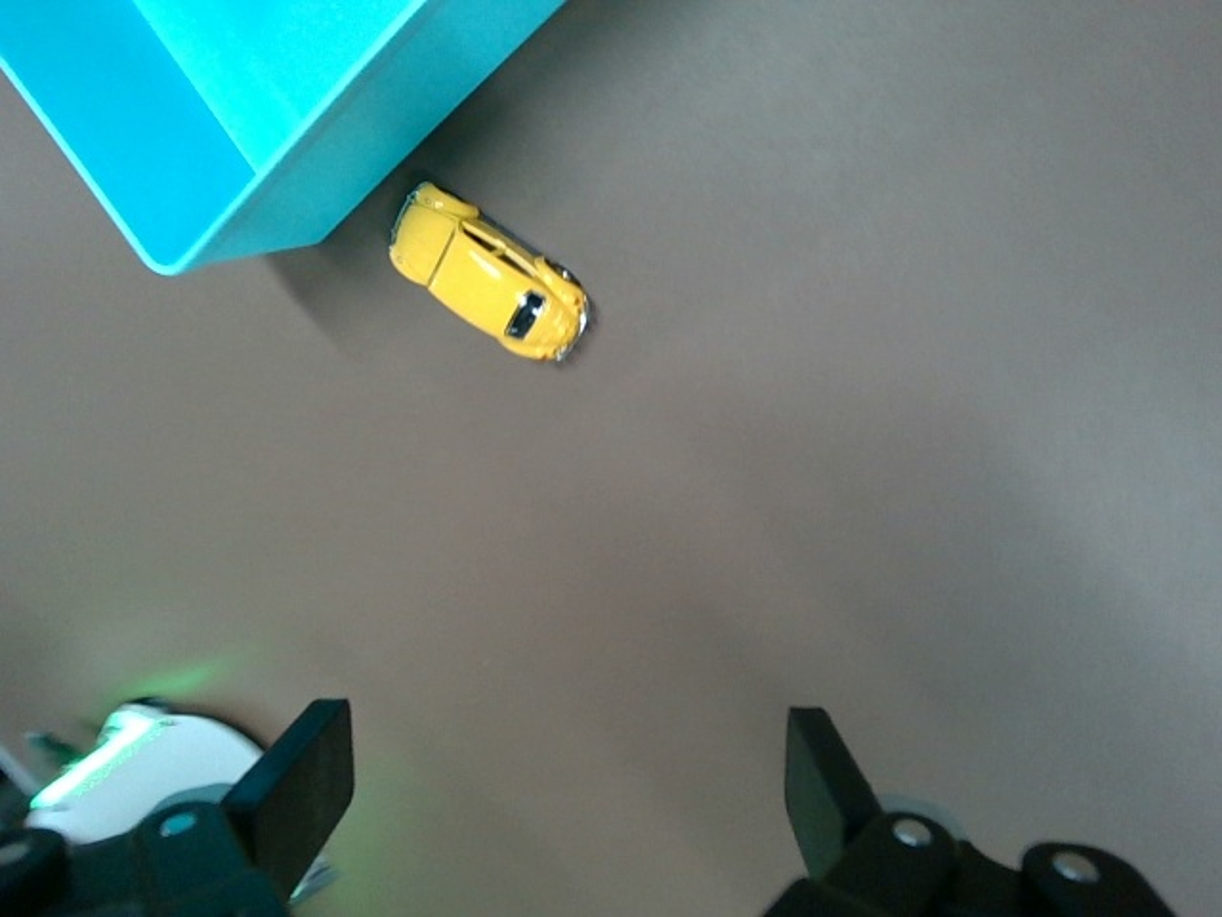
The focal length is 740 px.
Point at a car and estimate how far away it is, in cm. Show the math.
Position in the image: (487, 297)
Edge pixels: (398, 214), (579, 339)
Apparent size = √((579 − 398)² + (339 − 214)²) = 220 px
Actual size ≈ 11.0 cm
Depth = focal length × actual size / apparent size = 740 × 11.0 / 220 = 37.0 cm
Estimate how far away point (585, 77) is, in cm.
34.6
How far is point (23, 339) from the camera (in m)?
0.479
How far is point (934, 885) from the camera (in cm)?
9.4
